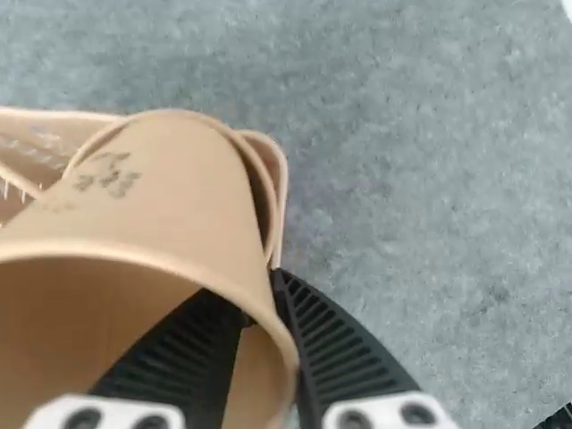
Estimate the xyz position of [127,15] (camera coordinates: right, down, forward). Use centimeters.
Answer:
(-12.1, -15.4, 32.0)

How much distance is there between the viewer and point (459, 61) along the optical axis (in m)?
0.339

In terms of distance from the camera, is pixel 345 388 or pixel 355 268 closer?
pixel 345 388

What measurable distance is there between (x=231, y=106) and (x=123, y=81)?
0.084 metres

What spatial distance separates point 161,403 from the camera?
80mm

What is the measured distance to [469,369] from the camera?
0.313 meters

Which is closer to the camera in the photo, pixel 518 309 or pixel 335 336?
pixel 335 336

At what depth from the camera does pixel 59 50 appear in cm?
31.2

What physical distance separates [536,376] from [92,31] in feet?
1.438

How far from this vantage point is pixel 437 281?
0.318 meters

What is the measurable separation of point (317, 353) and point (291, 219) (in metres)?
0.220

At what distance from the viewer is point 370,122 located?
1.072 feet

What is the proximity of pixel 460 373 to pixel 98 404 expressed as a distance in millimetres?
306

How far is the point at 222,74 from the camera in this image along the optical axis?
1.053 feet

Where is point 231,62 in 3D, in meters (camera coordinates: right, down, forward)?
(-0.040, -0.119, 0.323)

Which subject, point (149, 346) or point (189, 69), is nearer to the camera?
point (149, 346)

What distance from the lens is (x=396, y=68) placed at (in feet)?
1.094

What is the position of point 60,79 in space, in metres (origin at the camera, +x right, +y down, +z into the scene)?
(-0.169, -0.101, 0.310)

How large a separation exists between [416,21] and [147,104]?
0.756ft

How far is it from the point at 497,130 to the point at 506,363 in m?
0.185

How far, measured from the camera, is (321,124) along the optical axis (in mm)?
322
